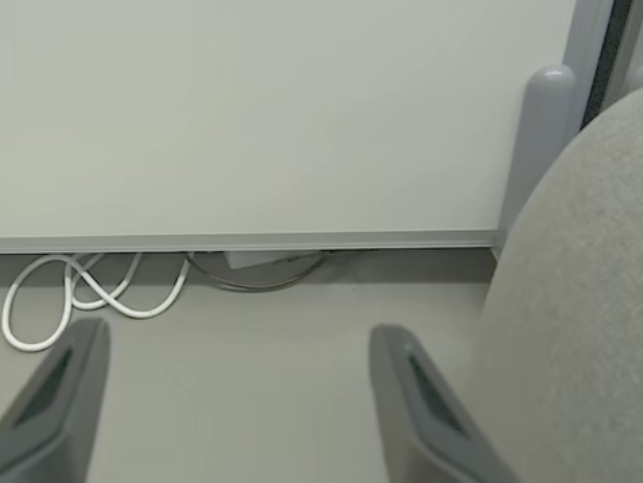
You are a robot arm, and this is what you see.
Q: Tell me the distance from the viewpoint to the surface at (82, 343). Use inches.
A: about 3.7 inches
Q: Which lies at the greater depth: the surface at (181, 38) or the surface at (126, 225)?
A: the surface at (126, 225)
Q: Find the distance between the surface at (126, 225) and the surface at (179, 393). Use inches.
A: about 7.3 inches
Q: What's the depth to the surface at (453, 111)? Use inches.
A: about 24.1 inches
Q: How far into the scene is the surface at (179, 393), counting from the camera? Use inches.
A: about 23.7 inches
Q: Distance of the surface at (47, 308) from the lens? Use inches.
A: about 27.5 inches
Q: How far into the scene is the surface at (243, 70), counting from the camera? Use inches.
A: about 23.0 inches
